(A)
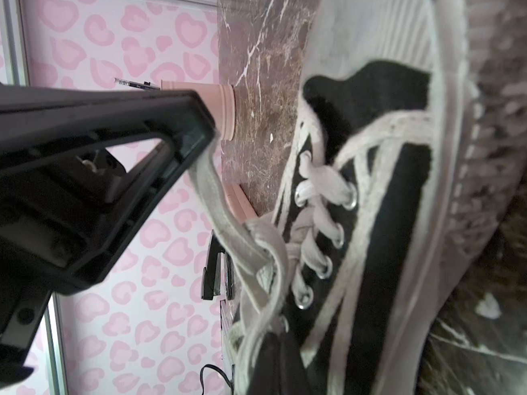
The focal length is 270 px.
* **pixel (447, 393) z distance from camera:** 10.2 centimetres.
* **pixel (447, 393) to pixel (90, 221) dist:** 15.3 centimetres.
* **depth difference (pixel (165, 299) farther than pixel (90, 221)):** 63.5 centimetres.
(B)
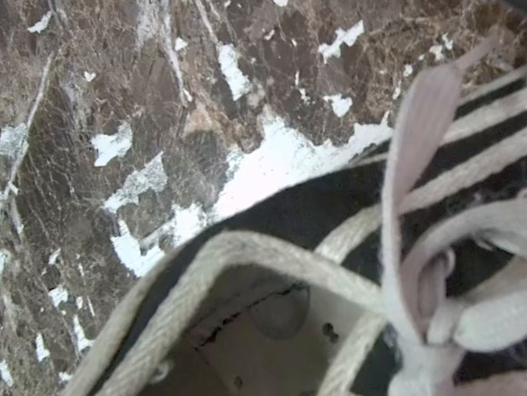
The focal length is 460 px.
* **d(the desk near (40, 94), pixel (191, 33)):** 9.1 centimetres.
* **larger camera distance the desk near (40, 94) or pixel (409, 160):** The desk near (40, 94).
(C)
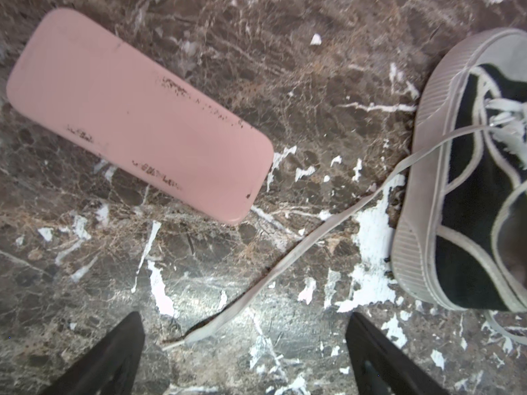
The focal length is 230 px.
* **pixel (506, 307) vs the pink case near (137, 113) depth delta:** 5.0 centimetres.
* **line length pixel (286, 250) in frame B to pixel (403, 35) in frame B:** 10.2 centimetres.
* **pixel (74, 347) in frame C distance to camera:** 15.9 centimetres.
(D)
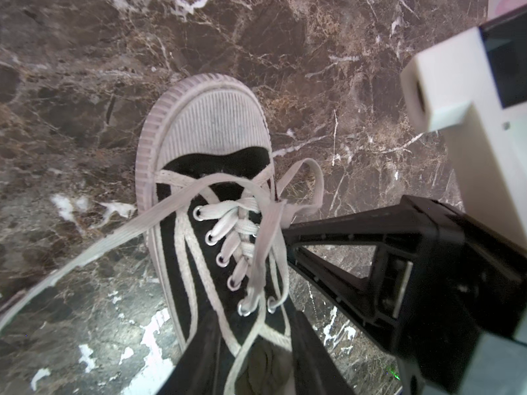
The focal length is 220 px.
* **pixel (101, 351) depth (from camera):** 14.8 centimetres.
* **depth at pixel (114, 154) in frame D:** 14.0 centimetres.
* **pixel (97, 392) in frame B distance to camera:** 12.3 centimetres.
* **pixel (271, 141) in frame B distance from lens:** 19.3 centimetres.
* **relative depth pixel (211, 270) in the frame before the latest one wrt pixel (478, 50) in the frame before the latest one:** -2.9 centimetres.
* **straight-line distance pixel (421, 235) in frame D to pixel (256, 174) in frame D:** 9.4 centimetres.
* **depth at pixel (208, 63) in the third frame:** 17.9 centimetres.
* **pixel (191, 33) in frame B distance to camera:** 22.1 centimetres.
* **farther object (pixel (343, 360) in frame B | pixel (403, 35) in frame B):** Pixel (403, 35) in frame B.
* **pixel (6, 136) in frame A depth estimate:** 7.7 centimetres.
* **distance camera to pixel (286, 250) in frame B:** 10.1 centimetres.
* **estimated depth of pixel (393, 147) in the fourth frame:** 30.7 centimetres.
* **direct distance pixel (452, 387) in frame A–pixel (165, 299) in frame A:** 75.0 centimetres.
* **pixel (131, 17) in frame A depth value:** 61.6 centimetres.
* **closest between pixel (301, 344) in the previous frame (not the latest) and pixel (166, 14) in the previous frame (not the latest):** Pixel (166, 14) in the previous frame (not the latest).
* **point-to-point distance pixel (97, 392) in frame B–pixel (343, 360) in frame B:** 5.9 centimetres.
